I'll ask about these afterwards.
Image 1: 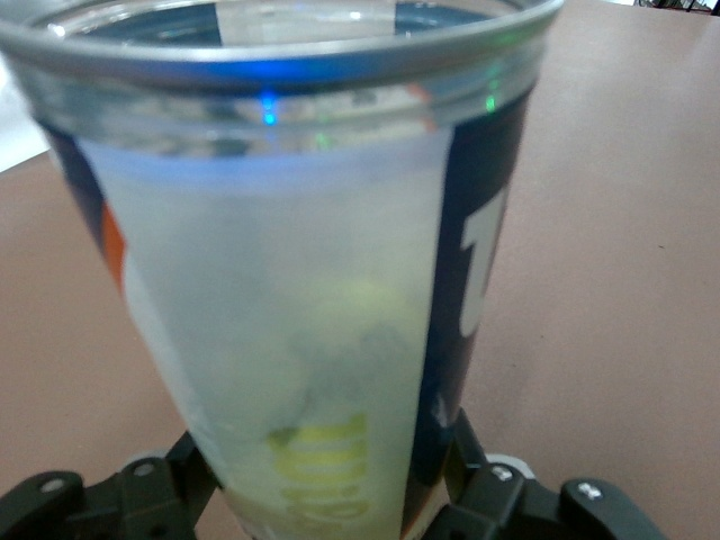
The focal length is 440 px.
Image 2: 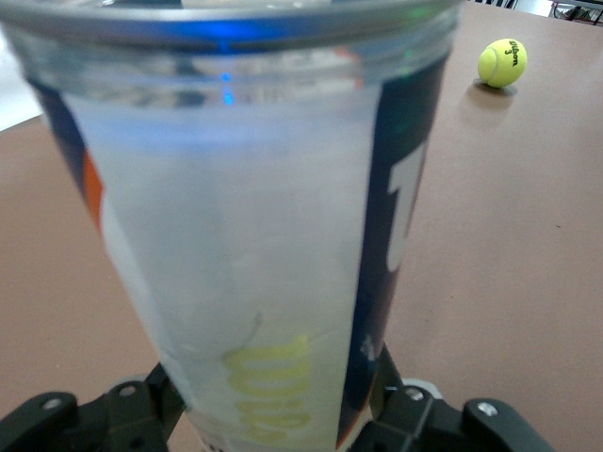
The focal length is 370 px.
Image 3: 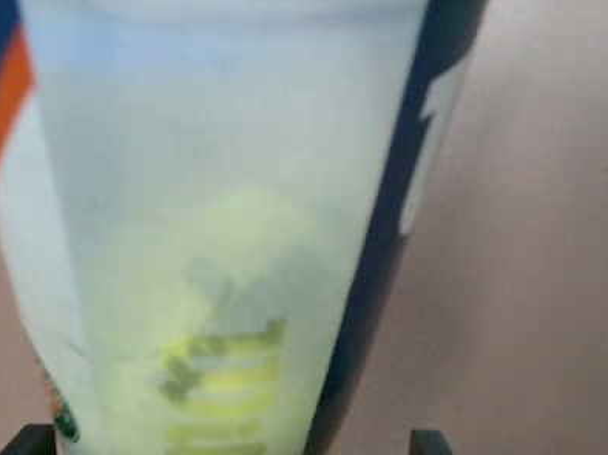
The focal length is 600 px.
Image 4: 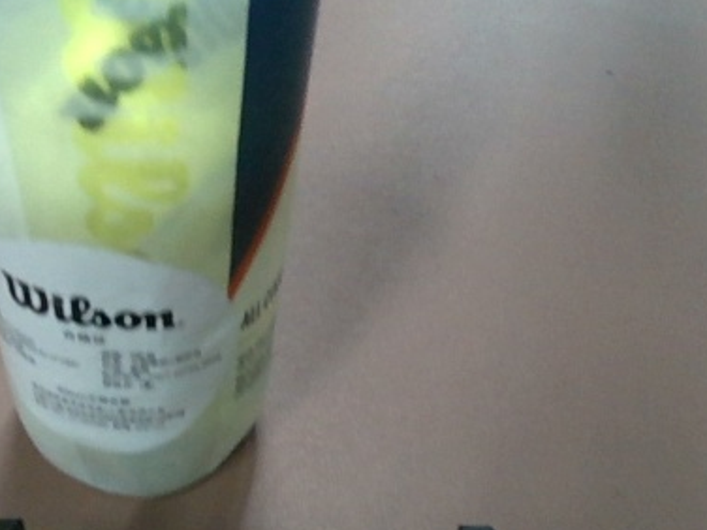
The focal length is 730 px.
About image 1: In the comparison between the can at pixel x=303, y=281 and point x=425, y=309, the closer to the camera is the can at pixel x=303, y=281.
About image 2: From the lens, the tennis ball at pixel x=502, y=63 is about 0.544 m away.
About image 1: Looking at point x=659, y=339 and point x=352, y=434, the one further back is point x=659, y=339.
